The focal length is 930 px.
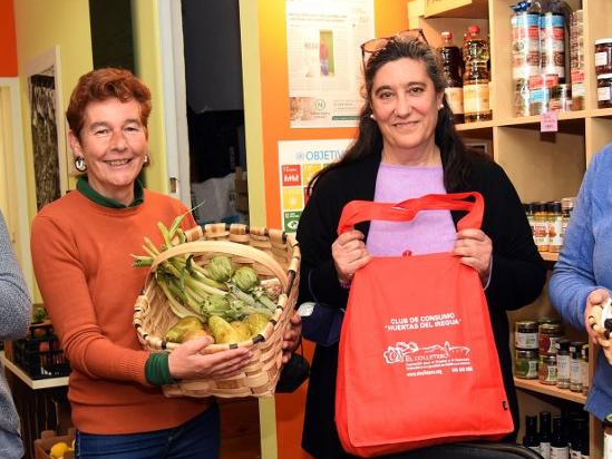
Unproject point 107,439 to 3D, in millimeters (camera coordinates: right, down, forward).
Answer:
(-422, 446, 1947)

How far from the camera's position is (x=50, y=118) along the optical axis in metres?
5.69

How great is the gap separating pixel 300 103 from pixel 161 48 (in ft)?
3.14

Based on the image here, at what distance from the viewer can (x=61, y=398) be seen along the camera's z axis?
13.0ft

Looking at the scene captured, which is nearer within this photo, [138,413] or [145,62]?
[138,413]

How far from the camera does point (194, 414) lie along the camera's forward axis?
2.04 meters

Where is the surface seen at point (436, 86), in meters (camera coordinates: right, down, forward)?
(0.28, -0.31, 2.09)

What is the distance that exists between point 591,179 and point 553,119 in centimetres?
71

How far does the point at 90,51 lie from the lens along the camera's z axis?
4820 mm

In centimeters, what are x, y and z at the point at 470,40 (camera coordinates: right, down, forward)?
(53, -60, 305)

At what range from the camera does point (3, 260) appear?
1.74 m

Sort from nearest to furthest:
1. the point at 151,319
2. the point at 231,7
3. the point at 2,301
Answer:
the point at 2,301, the point at 151,319, the point at 231,7

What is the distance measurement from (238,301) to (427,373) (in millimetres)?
422

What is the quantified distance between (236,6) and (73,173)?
1626 millimetres

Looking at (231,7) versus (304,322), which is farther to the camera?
(231,7)

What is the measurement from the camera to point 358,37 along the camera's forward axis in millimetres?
3299

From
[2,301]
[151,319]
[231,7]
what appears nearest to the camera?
[2,301]

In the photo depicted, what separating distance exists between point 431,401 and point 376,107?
0.66 m

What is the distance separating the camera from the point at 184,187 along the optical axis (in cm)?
397

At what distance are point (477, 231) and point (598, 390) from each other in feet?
1.46

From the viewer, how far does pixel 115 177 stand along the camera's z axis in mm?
1948

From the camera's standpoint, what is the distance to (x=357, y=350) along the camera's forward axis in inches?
74.6

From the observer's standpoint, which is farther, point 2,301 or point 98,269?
point 98,269
